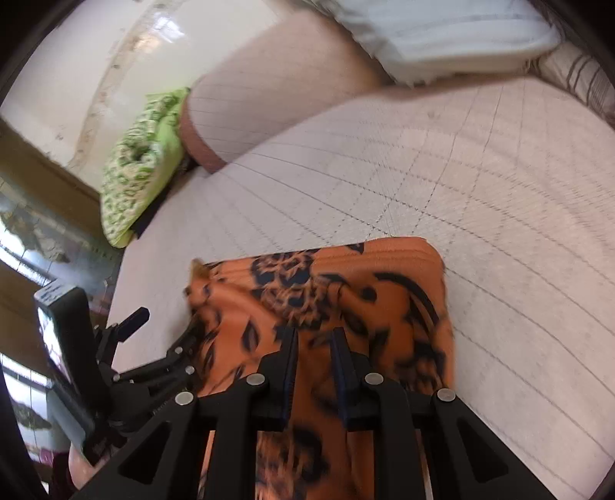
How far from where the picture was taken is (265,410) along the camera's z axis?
6.7cm

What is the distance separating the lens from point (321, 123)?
1.152 ft

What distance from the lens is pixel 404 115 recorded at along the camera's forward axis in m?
0.247

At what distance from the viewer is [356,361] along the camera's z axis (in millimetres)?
90

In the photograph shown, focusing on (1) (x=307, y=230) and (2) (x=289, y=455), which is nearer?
(2) (x=289, y=455)

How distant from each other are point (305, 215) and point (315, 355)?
0.172 m

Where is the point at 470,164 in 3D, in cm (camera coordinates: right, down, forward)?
(15.2, -10.1, 17.0)

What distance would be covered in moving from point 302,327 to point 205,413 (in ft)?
0.301

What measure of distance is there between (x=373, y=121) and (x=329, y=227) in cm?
18.3

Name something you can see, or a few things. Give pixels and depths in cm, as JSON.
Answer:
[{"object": "garment", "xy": [346, 285], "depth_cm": 14.6}]

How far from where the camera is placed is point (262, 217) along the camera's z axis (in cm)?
30.2

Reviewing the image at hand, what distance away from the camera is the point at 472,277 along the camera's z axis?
0.140m

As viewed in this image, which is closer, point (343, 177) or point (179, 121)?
point (343, 177)

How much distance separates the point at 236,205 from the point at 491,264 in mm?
354

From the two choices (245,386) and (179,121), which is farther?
(179,121)

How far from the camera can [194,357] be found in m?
0.185

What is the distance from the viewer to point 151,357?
0.327 metres

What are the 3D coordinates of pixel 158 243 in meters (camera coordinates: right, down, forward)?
(-0.392, -0.068, 0.512)
